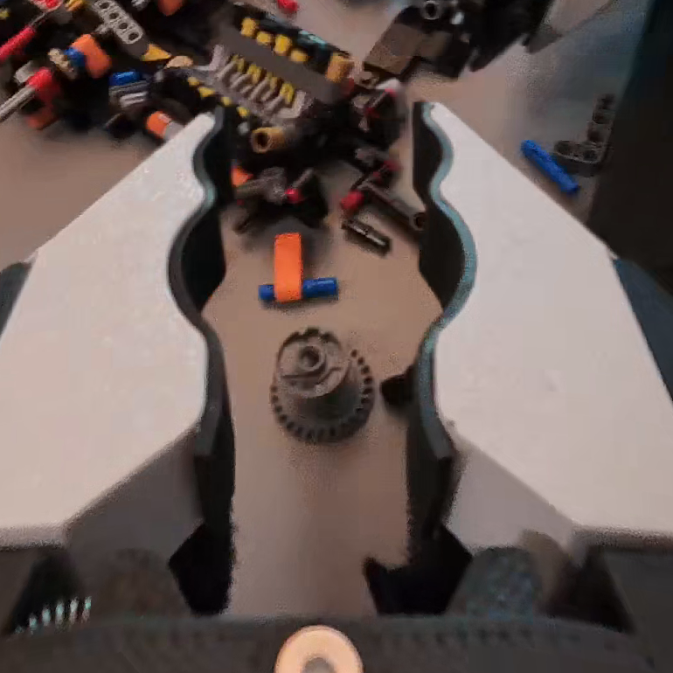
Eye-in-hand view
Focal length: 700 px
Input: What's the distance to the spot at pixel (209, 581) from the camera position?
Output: roughly 191 millimeters
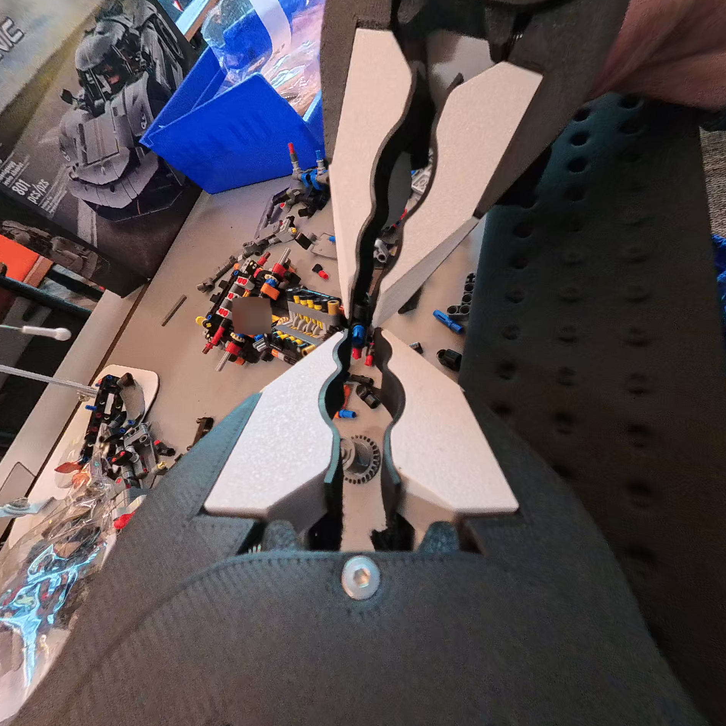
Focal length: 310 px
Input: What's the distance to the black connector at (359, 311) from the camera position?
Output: roughly 142 millimeters
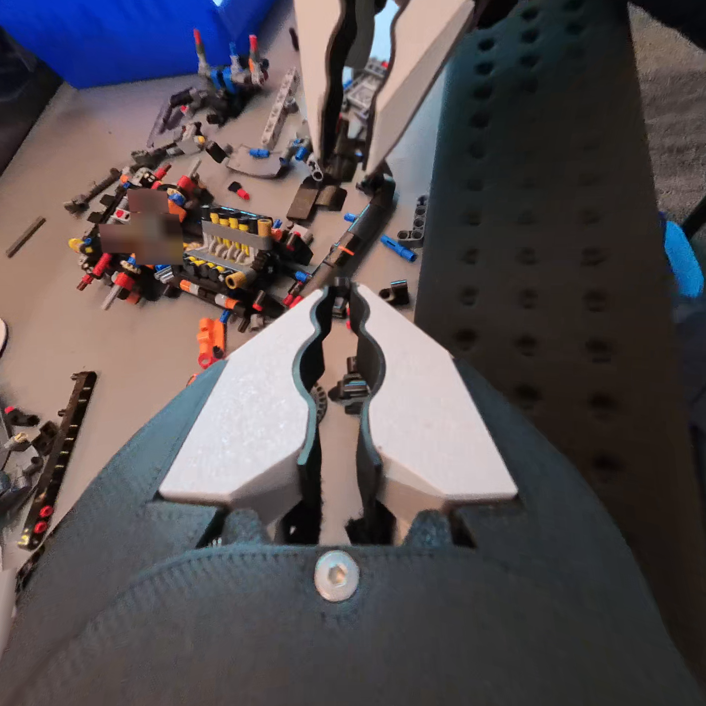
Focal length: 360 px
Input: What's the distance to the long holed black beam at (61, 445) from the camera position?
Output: roughly 217 millimeters
